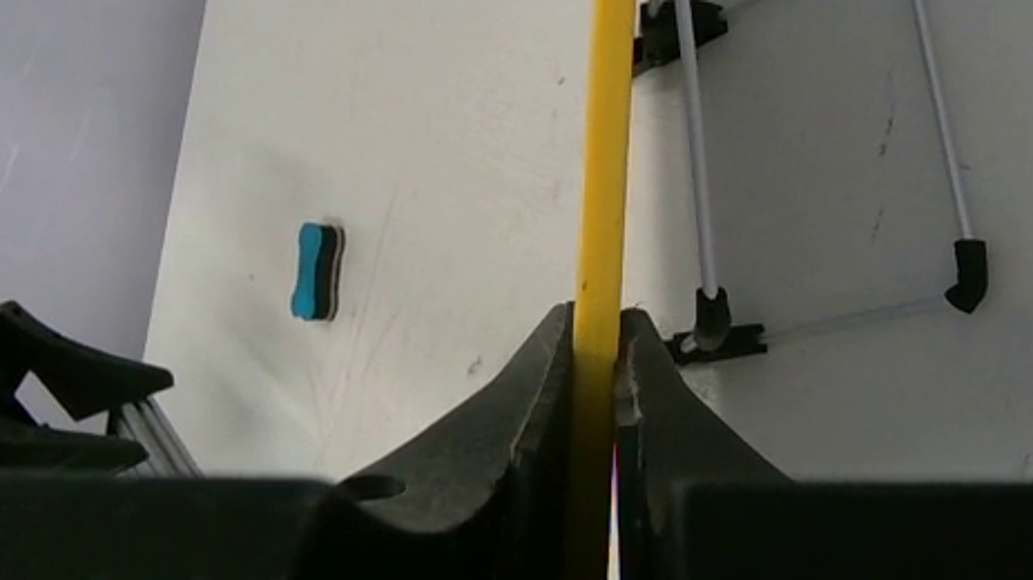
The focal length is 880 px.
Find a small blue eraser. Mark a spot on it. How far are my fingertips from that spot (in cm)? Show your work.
Where the fingertips would meet: at (601, 322), depth ≈ 14.9 cm
Small blue eraser: at (322, 244), depth ≈ 64.8 cm
Forward = object depth - fingertip depth = 64.8 - 14.9 = 49.9 cm
Right of the fingertips ≈ -22.9 cm
Down from the fingertips ≈ -0.2 cm
Distance = sqrt(forward^2 + right^2 + down^2) = sqrt(49.9^2 + (-22.9)^2 + (-0.2)^2) = 54.9 cm
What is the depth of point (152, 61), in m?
0.944
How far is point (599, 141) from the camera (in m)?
0.128
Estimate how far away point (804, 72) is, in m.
0.376
